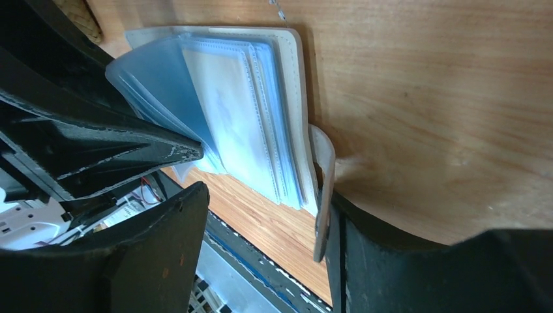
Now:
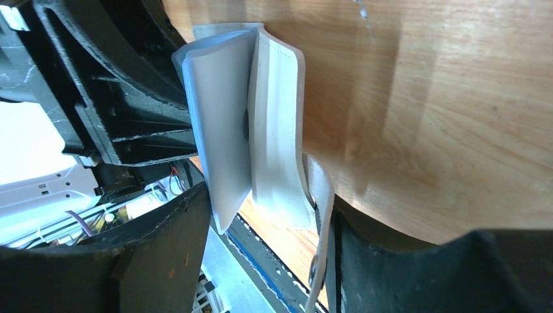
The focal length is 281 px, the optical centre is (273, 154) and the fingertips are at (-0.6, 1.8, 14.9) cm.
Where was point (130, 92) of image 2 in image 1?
[62, 126]
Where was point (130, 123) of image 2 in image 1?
[73, 156]
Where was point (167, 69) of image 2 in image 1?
[99, 88]
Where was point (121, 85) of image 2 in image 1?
[50, 121]
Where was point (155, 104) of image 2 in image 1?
[93, 132]
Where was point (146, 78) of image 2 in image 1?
[74, 109]
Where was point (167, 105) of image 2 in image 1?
[106, 131]
